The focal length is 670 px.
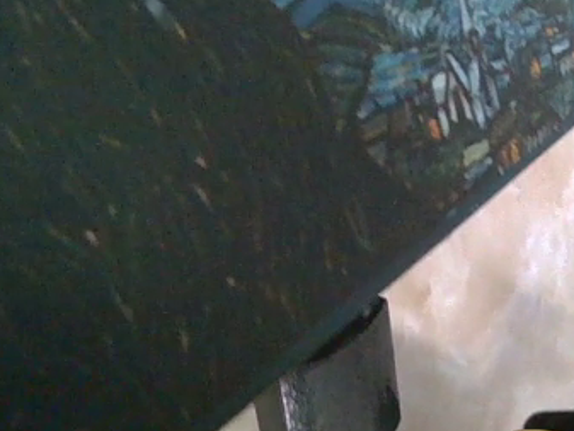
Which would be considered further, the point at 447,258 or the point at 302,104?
the point at 447,258

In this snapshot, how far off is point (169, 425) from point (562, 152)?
28.5 centimetres

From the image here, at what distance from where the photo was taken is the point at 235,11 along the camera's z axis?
0.208 ft

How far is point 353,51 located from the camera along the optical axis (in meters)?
0.074

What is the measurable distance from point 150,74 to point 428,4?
0.043 m

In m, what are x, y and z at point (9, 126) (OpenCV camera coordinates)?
(-0.021, -0.007, 0.052)

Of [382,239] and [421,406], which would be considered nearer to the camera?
[382,239]

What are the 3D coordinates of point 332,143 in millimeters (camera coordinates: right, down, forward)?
(5, -8, 73)

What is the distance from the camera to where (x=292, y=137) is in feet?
0.226

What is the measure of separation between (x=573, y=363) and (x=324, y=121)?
10.98 inches

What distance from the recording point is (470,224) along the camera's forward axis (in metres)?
0.241

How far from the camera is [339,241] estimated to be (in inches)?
2.96

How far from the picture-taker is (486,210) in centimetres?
24.9

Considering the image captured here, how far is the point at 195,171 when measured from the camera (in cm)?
6.1

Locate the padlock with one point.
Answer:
(334, 401)

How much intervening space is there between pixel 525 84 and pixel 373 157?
4.1 centimetres

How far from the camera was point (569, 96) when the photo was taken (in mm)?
116

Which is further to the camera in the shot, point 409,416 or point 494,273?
point 494,273
